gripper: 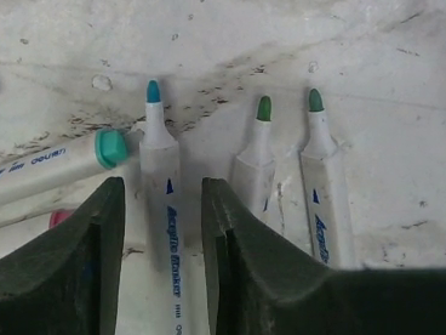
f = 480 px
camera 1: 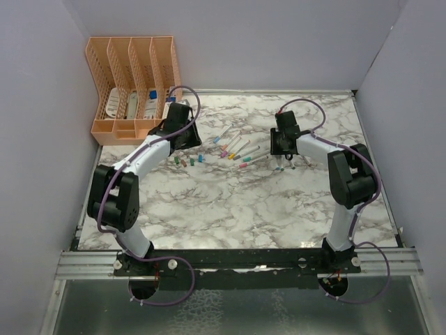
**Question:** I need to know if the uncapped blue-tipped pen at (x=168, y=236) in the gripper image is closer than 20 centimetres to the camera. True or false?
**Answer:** true

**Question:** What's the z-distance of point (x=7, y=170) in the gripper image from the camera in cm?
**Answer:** 15.0

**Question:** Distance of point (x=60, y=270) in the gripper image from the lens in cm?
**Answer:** 7.8

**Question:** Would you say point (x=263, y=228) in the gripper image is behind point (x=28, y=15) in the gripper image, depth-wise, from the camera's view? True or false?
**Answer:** false

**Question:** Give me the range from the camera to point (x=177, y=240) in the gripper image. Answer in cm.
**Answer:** 16.1

